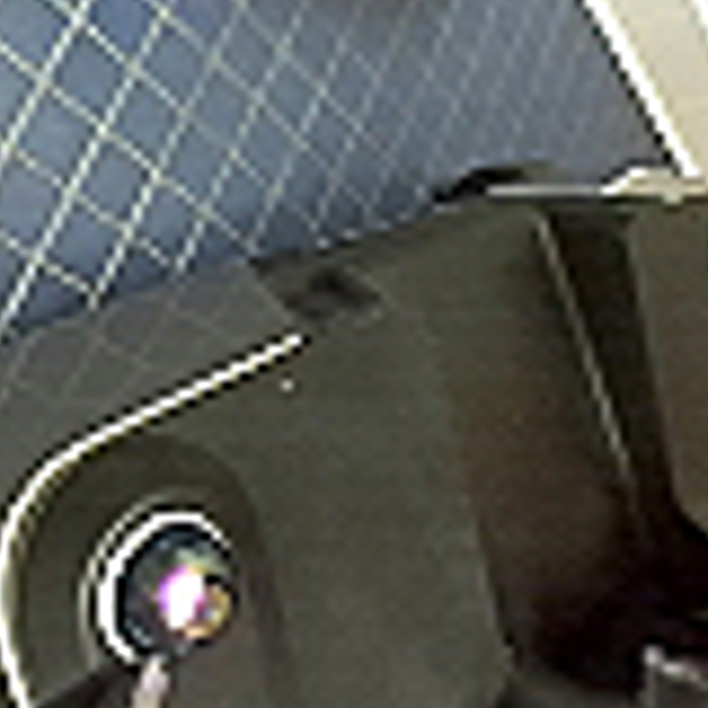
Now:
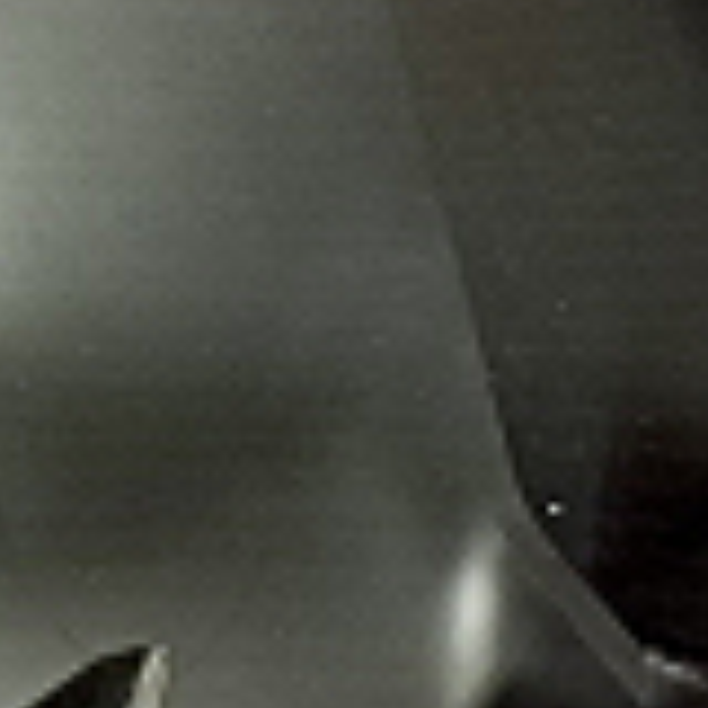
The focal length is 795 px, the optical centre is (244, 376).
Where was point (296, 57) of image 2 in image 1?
[437, 452]
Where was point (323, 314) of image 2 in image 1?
[454, 583]
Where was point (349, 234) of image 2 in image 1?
[462, 540]
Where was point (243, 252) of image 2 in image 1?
[421, 557]
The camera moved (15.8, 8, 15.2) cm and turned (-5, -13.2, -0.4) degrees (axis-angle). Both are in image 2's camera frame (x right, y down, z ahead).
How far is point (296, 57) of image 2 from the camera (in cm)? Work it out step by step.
Same point in image 1: (437, 452)
Lens distortion: small
With the camera's turn undone = (437, 452) rotated by (5, 13.2, 0.4) degrees = (645, 388)
Parallax in x = 645 - 296 = 349 px
Pixels from centre = 645 - 244 = 401 px
Depth = (focal length * move right - pixels from centre * move ahead) / parallax = (795 * 15.8 - 401 * 15.2) / 349 = (12561 - 6095.2) / 349 = 6465.8 / 349 = 18.5 cm
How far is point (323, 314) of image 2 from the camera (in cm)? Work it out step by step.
Same point in image 1: (454, 583)
Lens distortion: small
With the camera's turn undone = (454, 583) rotated by (5, 13.2, 0.4) degrees = (659, 528)
Parallax in x = 659 - 323 = 336 px
Pixels from centre = 659 - 244 = 415 px
Depth = (focal length * move right - pixels from centre * move ahead) / parallax = (795 * 15.8 - 415 * 15.2) / 336 = (12561 - 6308) / 336 = 6253 / 336 = 18.6 cm
